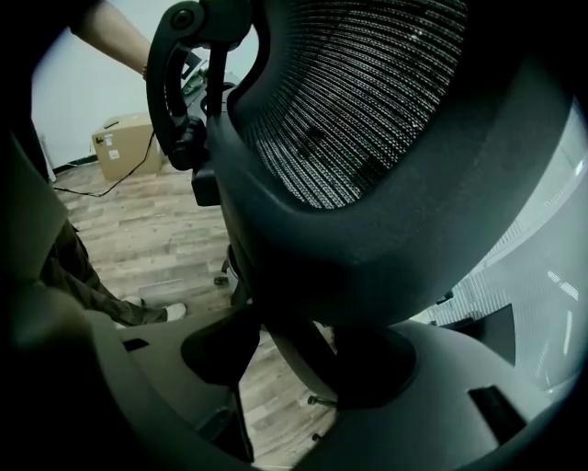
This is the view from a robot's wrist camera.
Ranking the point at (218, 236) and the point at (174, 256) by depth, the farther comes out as the point at (218, 236).
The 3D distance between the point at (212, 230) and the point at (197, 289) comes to 50.5 cm.
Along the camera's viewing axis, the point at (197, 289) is 81.2 cm out.
